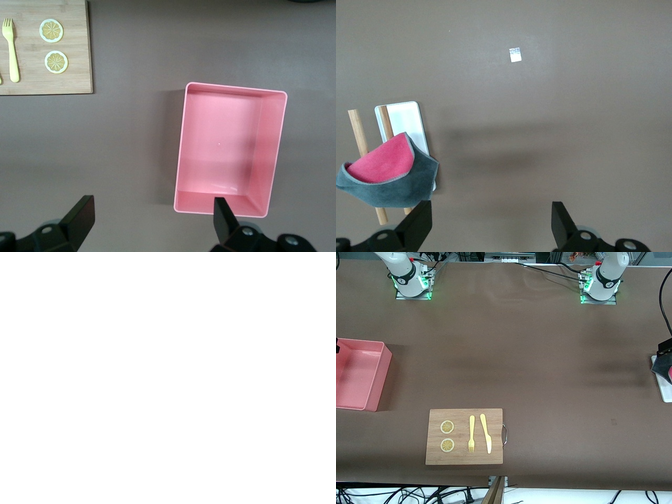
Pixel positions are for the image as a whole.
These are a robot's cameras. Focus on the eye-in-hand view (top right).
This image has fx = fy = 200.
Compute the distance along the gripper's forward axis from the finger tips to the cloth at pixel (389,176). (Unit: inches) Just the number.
9.4
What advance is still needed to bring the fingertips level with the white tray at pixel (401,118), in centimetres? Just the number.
34.6
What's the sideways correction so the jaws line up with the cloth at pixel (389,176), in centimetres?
left by 22.5
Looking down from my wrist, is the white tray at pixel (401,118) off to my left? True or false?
true
